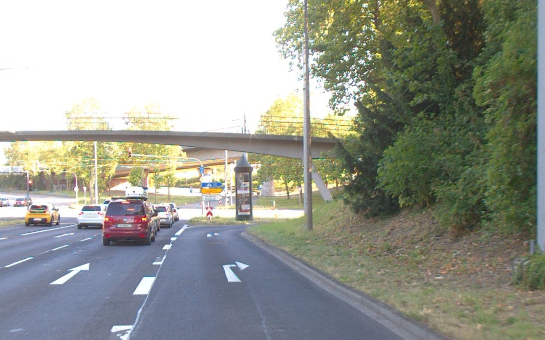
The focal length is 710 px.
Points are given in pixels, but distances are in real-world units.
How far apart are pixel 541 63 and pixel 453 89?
418 inches

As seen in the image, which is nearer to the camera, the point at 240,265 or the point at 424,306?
the point at 424,306

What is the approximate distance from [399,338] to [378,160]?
16.0 metres

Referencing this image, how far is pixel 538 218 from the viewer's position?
12136 mm

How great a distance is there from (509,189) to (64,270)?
398 inches

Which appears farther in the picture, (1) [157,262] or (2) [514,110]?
(1) [157,262]

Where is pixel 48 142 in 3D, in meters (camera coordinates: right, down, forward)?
(-16.49, -1.95, 51.84)

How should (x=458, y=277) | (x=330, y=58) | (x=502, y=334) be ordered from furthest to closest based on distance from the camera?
1. (x=330, y=58)
2. (x=458, y=277)
3. (x=502, y=334)

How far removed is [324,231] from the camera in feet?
87.4

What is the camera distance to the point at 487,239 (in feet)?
41.2

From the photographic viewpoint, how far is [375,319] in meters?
9.36

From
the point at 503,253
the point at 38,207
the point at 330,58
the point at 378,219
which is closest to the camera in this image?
the point at 503,253

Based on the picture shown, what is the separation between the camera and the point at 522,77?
41.2ft

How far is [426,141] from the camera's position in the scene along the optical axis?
20.4 meters

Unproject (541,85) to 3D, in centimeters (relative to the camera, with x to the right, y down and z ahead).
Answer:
(387, -115, 1032)

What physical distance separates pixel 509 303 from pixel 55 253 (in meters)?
16.2

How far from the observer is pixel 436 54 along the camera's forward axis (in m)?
21.0

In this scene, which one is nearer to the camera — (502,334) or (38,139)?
(502,334)

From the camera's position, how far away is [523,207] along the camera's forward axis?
1237 cm

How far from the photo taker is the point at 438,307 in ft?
30.1

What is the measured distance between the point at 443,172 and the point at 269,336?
11.2 m

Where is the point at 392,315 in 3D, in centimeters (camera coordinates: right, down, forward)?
(158, 182, 925)

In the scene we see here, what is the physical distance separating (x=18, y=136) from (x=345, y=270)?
45.4m
